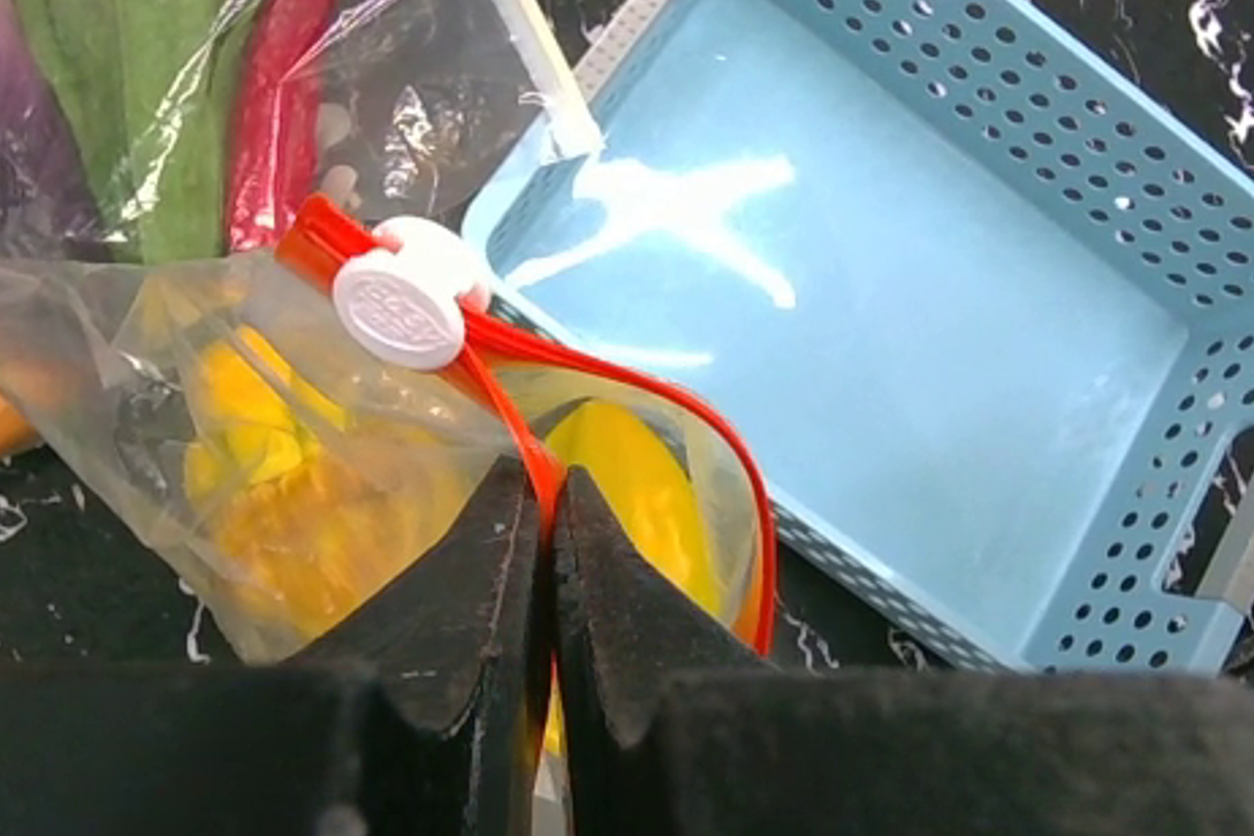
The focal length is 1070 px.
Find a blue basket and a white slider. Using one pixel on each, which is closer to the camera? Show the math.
Blue basket: pixel (992, 313), depth: about 45.5 cm
White slider: pixel (400, 291), depth: about 11.6 cm
Compare the depths: 11.6 < 45.5
Answer: white slider
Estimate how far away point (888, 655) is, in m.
0.423
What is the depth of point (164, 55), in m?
0.349
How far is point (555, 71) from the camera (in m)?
0.346
